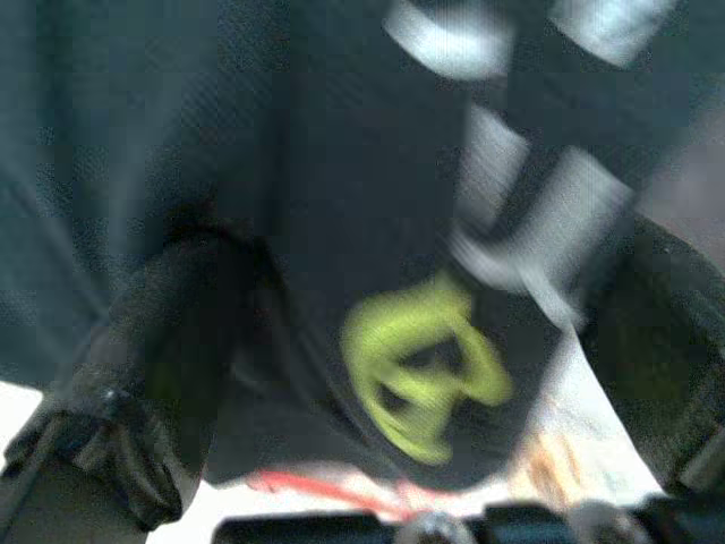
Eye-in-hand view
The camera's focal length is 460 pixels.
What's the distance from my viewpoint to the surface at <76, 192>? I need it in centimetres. Roughly 8.0 centimetres
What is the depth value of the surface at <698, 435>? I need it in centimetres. Roughly 6.1 centimetres
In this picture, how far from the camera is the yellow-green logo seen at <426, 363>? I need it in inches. Roughly 3.4 inches
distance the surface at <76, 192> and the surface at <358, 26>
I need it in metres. Roughly 0.057 metres
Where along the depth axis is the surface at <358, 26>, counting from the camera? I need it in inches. Roughly 2.4 inches
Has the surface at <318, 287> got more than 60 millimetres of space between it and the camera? Yep
